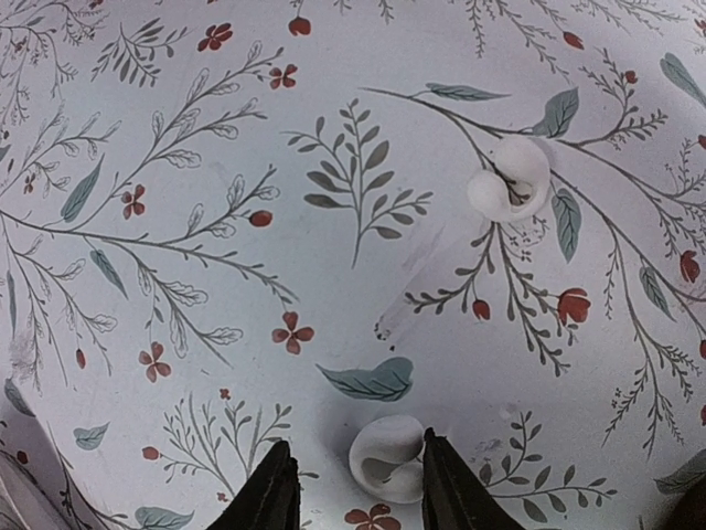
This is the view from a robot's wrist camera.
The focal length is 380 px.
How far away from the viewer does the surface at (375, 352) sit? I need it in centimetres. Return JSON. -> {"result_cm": 11.0}
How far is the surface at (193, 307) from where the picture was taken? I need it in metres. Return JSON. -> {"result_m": 0.120}
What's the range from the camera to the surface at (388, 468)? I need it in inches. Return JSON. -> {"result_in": 4.0}
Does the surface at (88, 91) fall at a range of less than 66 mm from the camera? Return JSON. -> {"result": false}
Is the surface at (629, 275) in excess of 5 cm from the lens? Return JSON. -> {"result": true}
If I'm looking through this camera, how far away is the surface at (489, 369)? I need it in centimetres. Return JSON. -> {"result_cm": 10.4}
